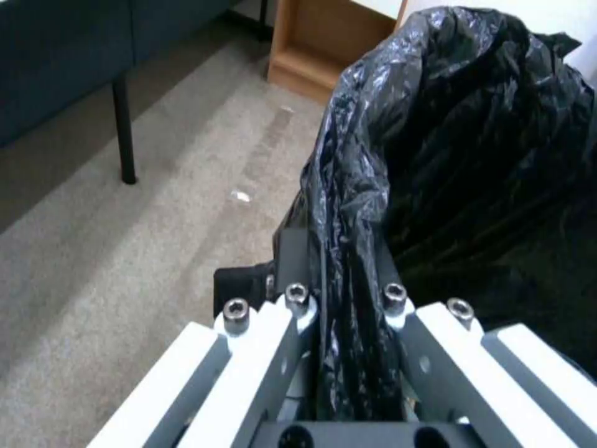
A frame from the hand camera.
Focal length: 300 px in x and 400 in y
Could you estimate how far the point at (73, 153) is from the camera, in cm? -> 64.6
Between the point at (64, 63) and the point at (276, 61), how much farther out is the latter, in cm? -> 69.8
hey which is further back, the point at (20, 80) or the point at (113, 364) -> point at (113, 364)
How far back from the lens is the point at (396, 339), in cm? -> 9.1
